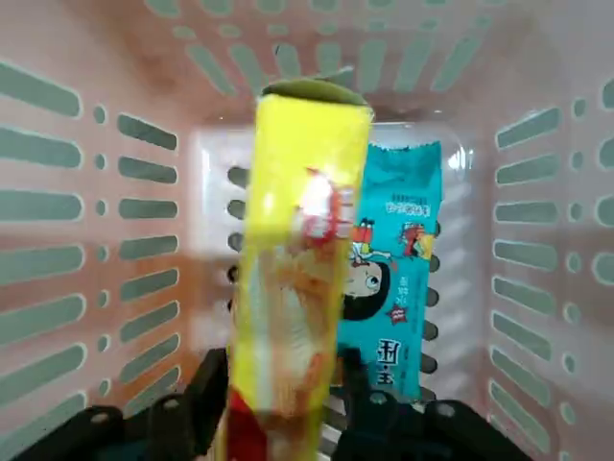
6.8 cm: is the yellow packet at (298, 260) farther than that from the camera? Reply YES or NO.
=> YES
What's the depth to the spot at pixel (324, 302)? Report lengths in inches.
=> It's roughly 4.3 in from the lens.
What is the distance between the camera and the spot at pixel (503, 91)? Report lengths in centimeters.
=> The depth is 15.3 cm.
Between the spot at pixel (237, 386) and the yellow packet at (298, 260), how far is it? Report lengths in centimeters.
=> I get 4.1 cm.
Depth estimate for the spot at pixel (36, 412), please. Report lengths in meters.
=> Approximately 0.109 m.
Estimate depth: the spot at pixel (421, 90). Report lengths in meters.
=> Depth: 0.173 m.
